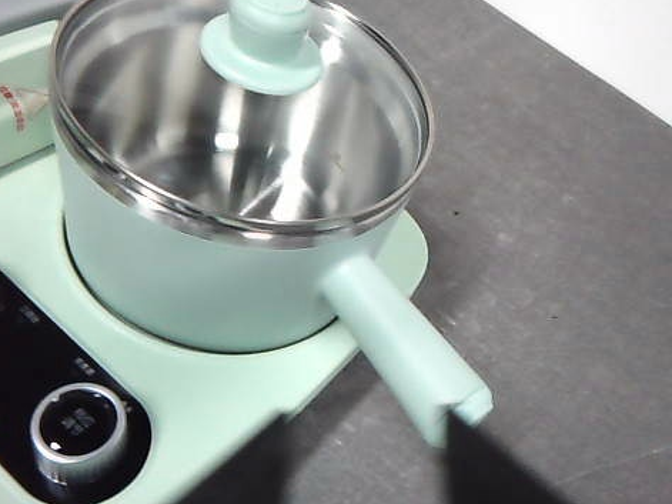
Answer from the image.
* **Own-frame vertical gripper shift toward the lid at (217, 159):** up
* **the lid at (217, 159) left-right relation to gripper:** left
